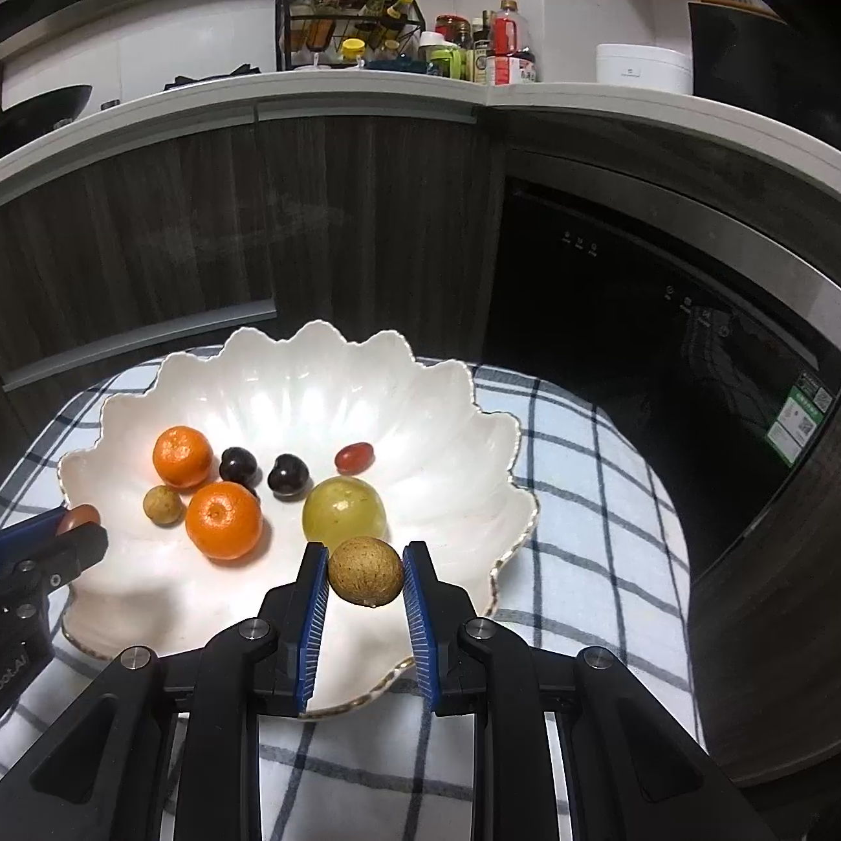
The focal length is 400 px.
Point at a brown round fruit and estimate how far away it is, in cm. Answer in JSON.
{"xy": [364, 570], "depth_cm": 10.9}
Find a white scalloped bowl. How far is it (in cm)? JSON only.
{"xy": [424, 400], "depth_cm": 28.1}
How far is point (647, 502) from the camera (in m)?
0.25
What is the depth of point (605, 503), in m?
0.25
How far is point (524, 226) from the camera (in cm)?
54.2
